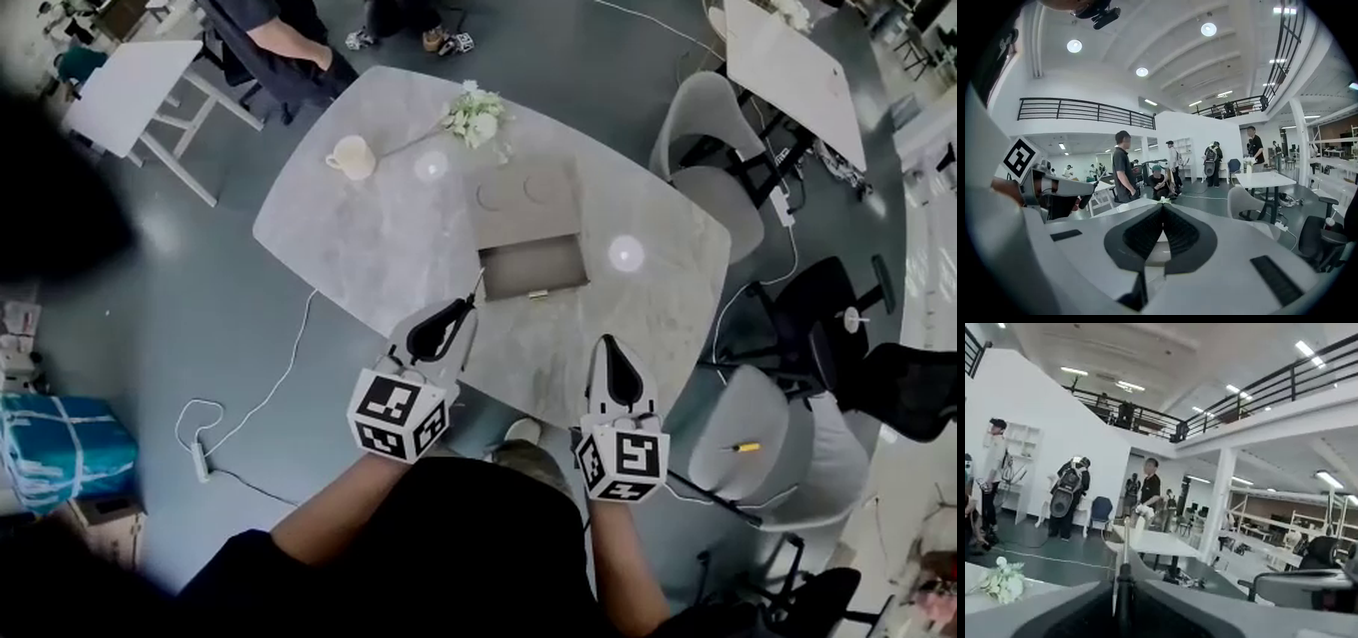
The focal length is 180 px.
Which is further into the scene, point (1063, 439) or point (1096, 381)?
point (1096, 381)
Tell me if point (967, 529) is nearer to the camera than 0.69 metres. Return a boolean.
false
Can you tell me which is farther away, point (1082, 572) or point (1099, 462)?
point (1099, 462)
